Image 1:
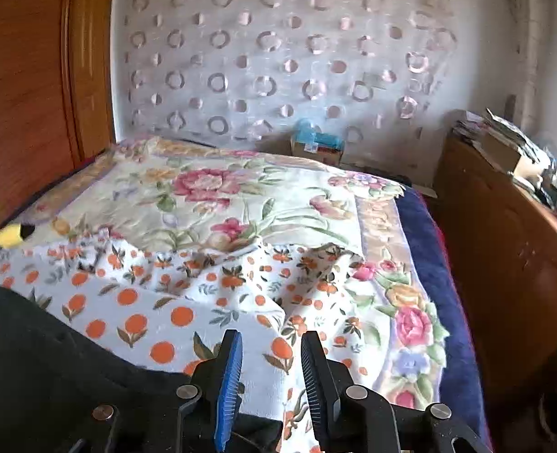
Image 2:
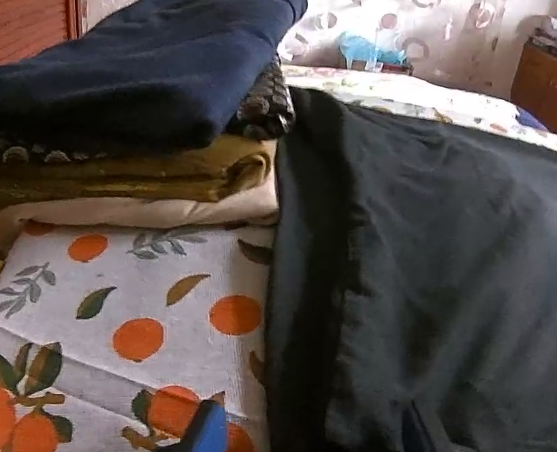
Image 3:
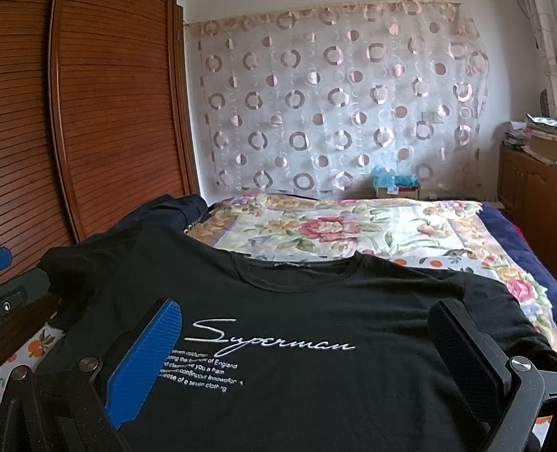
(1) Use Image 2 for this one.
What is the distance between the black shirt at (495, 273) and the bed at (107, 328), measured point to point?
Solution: 0.5 ft
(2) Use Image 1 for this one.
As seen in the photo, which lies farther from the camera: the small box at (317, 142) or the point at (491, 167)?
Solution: The small box at (317, 142)
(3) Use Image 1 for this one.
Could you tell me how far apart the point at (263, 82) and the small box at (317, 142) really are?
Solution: 1.7 ft
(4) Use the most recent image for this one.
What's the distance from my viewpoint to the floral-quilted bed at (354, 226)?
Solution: 4.0 ft
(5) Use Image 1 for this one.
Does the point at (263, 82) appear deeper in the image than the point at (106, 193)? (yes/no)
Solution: Yes
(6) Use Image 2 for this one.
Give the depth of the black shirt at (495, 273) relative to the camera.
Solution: 0.6 ft
